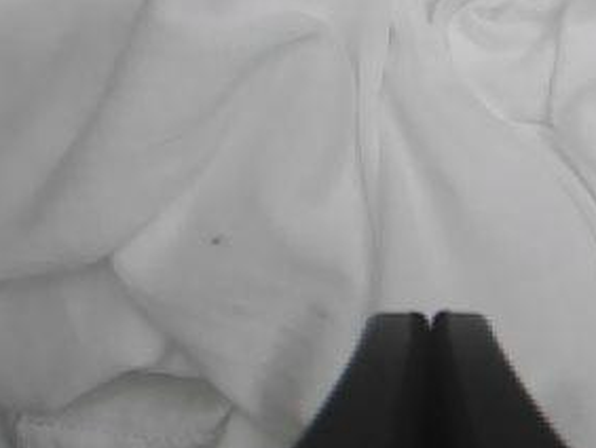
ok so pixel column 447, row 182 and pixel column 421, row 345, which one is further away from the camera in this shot Pixel column 447, row 182 lies farther out.
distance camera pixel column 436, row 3 The camera is 23.8cm from pixel column 436, row 3.
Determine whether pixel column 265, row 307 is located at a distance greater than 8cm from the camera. Yes
